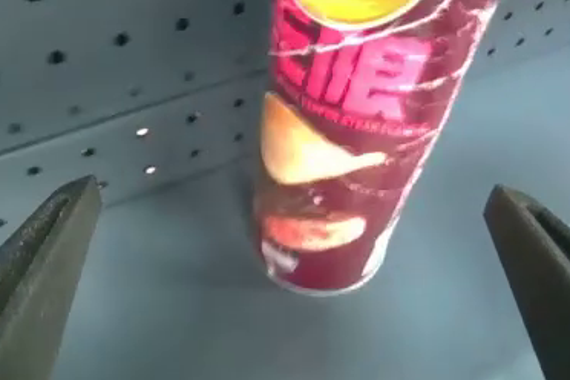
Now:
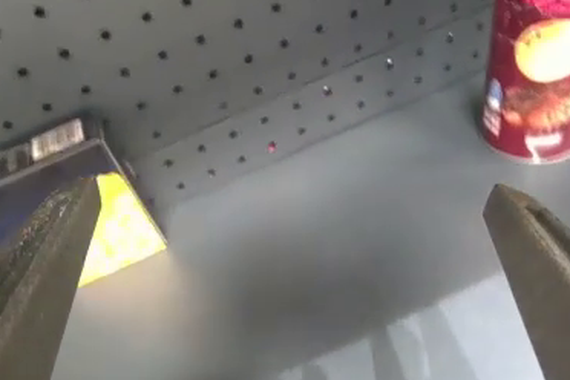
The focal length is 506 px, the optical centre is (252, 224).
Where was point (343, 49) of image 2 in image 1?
[108, 94]
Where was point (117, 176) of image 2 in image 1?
out of view
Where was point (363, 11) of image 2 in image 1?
[138, 38]
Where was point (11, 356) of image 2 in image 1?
on the gripper
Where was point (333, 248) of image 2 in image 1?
out of view
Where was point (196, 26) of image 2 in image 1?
out of view
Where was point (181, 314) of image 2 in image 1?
out of view
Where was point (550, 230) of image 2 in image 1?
on the gripper
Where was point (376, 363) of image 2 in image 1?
out of view
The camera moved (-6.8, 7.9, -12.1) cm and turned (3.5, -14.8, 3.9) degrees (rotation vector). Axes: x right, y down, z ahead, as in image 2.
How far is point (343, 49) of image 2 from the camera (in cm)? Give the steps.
Match in image 1: (108, 94)
Lens distortion: small
Without the rotation = (108, 94) rotated by (-3.5, 14.8, -3.9) degrees = (236, 136)
Parallax in x = 236 - 343 = -107 px
Pixels from centre = 236 - 252 = -16 px
Depth = (focal length · move right - pixels from centre · move ahead) / parallax = (506 · (-6.8) - (-16) · (-12.1)) / (-107) = (-3440.8 - 193.6) / (-107) = -3634.4 / (-107) = 34.0 cm
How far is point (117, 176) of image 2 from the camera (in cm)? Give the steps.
Match in image 1: out of view, so can't triangulate
Depth ≈ 29.6 cm
